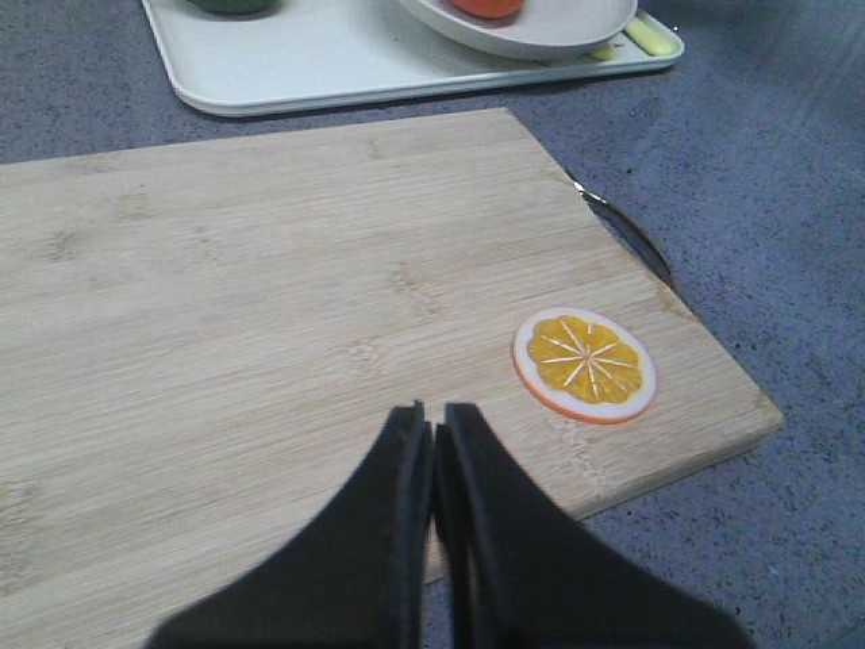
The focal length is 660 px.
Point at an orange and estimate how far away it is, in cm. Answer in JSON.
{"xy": [577, 358], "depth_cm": 26.9}
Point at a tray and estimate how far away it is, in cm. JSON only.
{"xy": [304, 54], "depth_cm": 44.4}
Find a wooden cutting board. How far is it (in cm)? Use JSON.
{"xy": [223, 307], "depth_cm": 26.8}
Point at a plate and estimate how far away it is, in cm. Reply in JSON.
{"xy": [548, 30], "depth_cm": 48.2}
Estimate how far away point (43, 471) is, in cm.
21.2
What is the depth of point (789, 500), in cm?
26.1
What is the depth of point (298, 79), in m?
0.421
